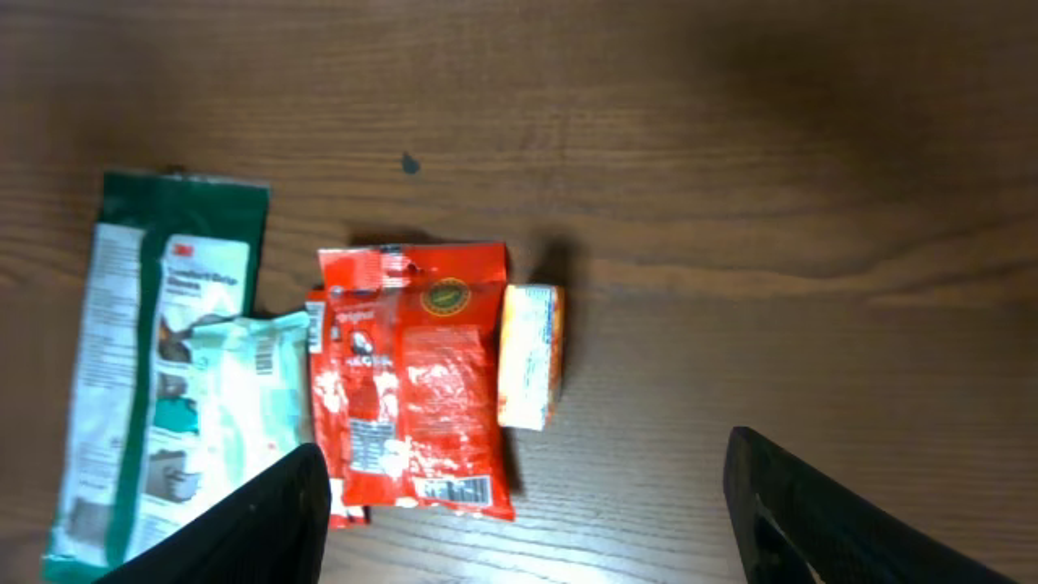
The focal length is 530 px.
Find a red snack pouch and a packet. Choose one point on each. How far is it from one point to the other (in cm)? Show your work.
Red snack pouch: at (416, 294), depth ≈ 31.3 cm
Packet: at (179, 229), depth ≈ 36.2 cm
Difference in the image plane ≈ 18.0 cm
Depth difference = 36.2 - 31.3 = 4.9 cm
Distance = sqrt(difference in the image plane^2 + depth difference^2) = sqrt(18.0^2 + 4.9^2) = 18.7 cm
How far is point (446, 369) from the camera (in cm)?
29.7
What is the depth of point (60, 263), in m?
0.393
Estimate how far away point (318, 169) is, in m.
0.351
